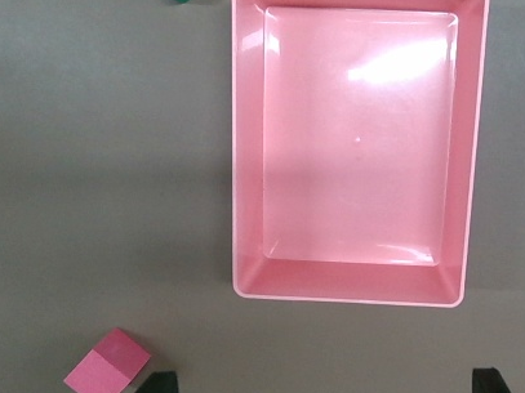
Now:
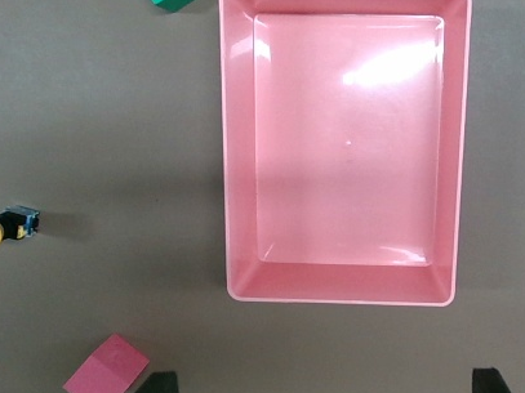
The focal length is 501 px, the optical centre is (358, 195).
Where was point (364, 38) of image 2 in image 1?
[376, 33]
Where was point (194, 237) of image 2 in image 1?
[199, 232]
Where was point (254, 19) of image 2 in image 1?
[265, 12]
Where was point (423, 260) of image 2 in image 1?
[431, 260]
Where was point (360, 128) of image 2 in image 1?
[370, 125]
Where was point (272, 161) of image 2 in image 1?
[280, 157]
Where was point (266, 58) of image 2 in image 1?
[275, 52]
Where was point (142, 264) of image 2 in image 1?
[146, 258]
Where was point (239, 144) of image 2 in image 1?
[247, 139]
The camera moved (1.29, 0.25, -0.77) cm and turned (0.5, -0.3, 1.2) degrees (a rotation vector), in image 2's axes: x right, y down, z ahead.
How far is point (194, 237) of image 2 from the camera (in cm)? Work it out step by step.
In image 1: (199, 232)
Lens distortion: small
Without the rotation = (199, 232) rotated by (-0.5, 0.3, -1.2) degrees = (203, 240)
Parallax in x = 203 - 194 = 9 px, too small to triangulate
Depth by eye ≈ 62.1 cm
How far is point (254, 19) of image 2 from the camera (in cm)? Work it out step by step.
In image 1: (265, 12)
Lens distortion: small
Without the rotation = (265, 12) rotated by (-0.5, 0.3, -1.2) degrees = (264, 19)
Parallax in x = 264 - 254 = 10 px
Pixels from centre = 264 - 358 = -94 px
Depth = (focal length · move right - pixels from centre · move ahead) / parallax = (501 · 1.29 - (-94) · (-0.77)) / 10 = (646.29 - 72.38) / 10 = 573.91 / 10 = 57.4 cm
